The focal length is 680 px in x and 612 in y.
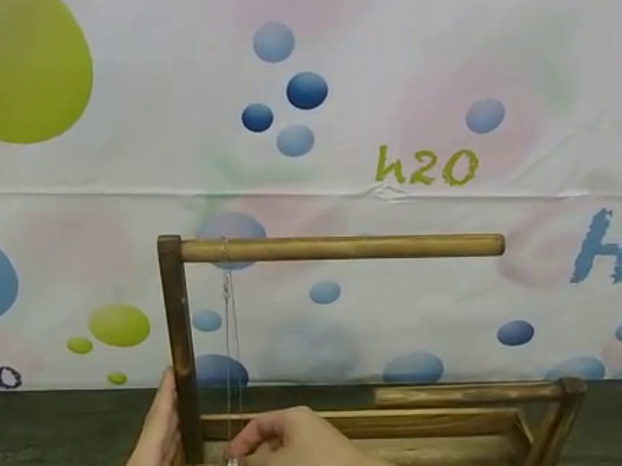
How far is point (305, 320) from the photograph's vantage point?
62.0 cm

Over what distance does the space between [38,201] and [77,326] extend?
144 millimetres

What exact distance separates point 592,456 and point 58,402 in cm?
49.3

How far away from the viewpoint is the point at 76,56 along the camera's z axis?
1.501 ft

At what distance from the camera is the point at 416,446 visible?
0.60 m

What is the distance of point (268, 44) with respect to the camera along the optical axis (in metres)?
0.46

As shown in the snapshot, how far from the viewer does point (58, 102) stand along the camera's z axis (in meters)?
0.47

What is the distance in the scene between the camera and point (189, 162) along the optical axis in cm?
50.9

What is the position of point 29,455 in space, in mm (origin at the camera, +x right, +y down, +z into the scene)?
(-250, 218, 575)

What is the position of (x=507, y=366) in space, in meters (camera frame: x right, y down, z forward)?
(0.192, 0.146, 0.674)

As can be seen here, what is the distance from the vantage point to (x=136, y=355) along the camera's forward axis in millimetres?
629

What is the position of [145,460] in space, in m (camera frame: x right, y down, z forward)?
(-0.118, 0.179, 0.467)

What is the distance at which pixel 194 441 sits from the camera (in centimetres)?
55.8

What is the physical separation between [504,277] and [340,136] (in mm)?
215

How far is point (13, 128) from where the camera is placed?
1.584 ft

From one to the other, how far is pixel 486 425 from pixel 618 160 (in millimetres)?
268
